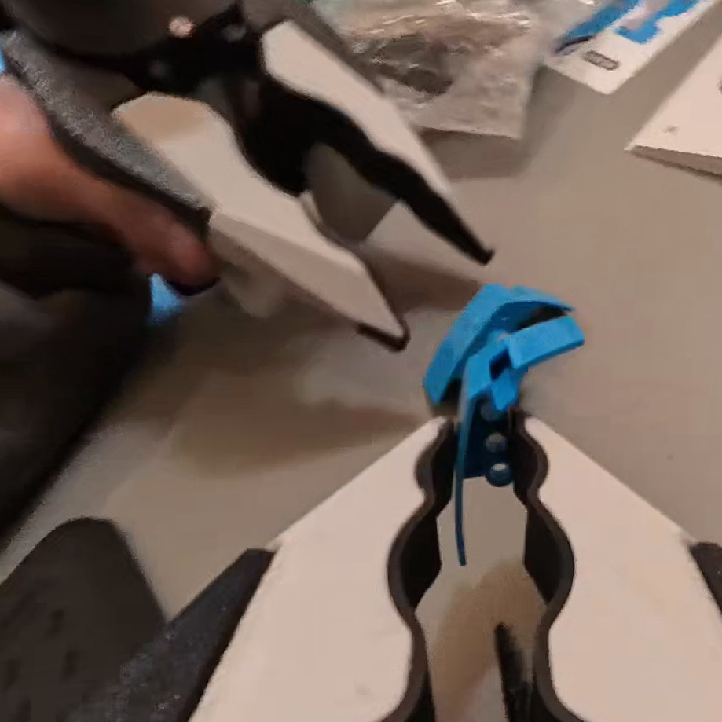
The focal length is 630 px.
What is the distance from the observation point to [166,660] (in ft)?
0.25

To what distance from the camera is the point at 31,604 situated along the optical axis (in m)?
0.26

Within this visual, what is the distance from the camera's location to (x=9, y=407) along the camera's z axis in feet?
1.04

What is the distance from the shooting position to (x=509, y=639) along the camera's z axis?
160 mm

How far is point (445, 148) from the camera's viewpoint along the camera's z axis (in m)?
0.31

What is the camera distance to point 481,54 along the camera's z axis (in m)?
0.27

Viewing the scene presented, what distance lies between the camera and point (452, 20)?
0.889 feet
